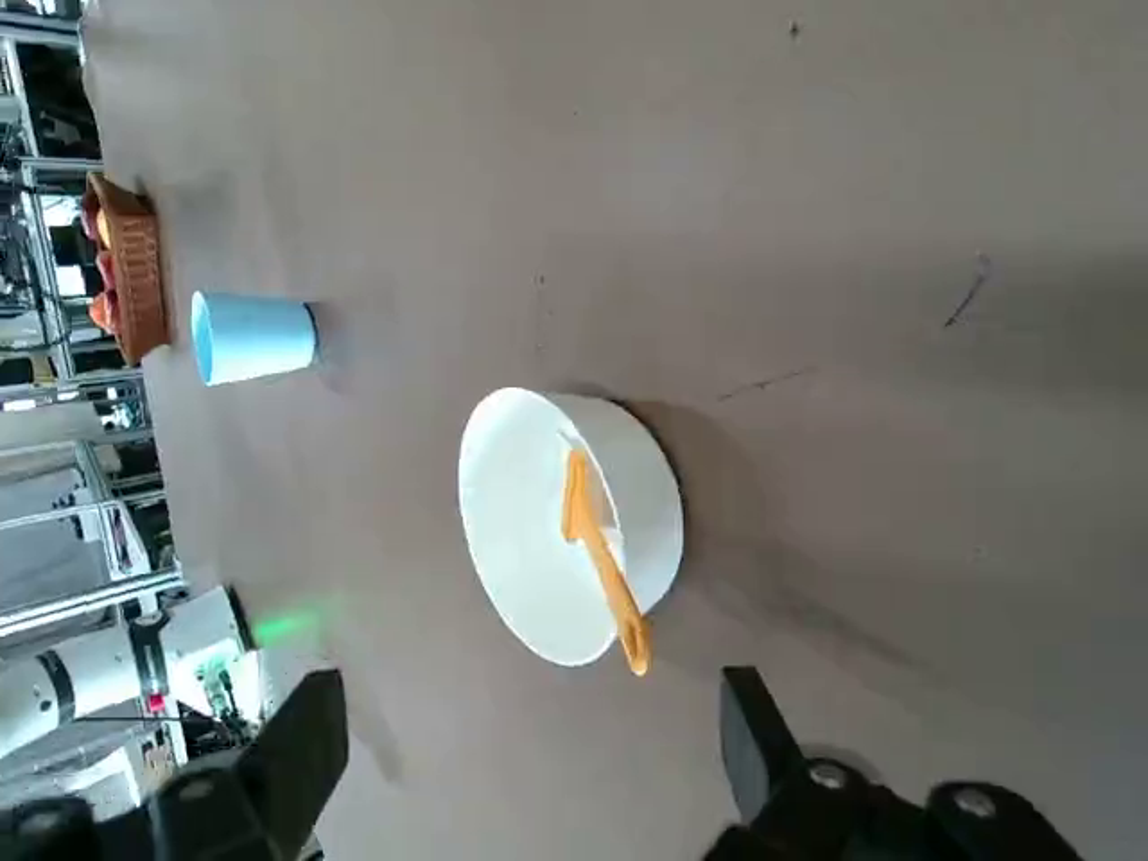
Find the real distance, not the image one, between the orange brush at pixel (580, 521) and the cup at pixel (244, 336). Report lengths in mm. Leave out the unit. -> 374
